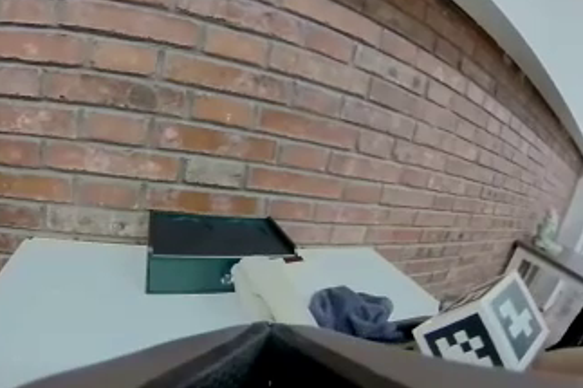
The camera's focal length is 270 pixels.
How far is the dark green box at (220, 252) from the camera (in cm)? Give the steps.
Actual span ≈ 23.9 cm
Edge pixels: (148, 252), (295, 252)
Span in the image = 295 - 148 = 147 px
Distance = focal length × actual span / span in the image = 270 × 23.9 / 147 = 43.9 cm
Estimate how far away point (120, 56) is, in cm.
38.7
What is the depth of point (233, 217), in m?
0.550
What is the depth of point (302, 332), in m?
0.097
